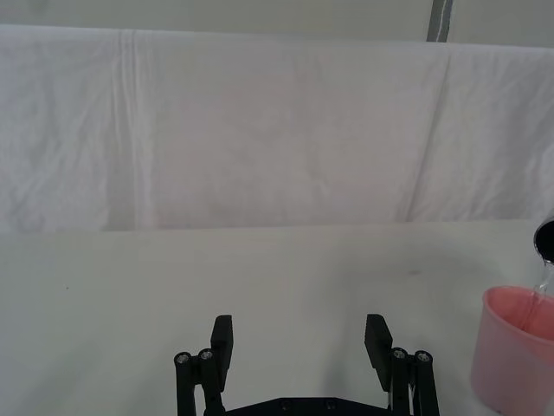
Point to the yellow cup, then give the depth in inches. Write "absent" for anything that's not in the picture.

absent

